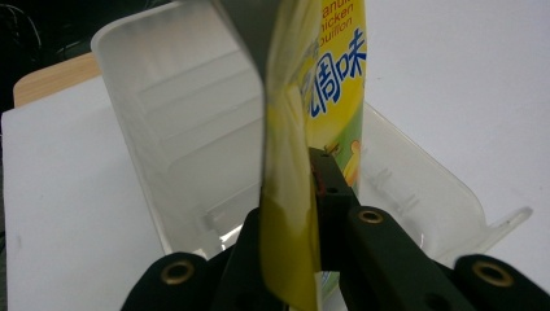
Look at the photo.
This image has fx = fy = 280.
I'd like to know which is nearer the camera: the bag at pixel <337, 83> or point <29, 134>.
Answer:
the bag at pixel <337, 83>
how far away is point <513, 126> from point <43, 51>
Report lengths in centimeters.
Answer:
184.0 cm
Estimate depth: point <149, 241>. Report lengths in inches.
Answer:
7.8 in
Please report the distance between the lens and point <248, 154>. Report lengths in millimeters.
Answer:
229 mm
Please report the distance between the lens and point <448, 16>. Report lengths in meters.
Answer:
0.335 m
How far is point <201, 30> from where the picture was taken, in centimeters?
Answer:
22.7 cm
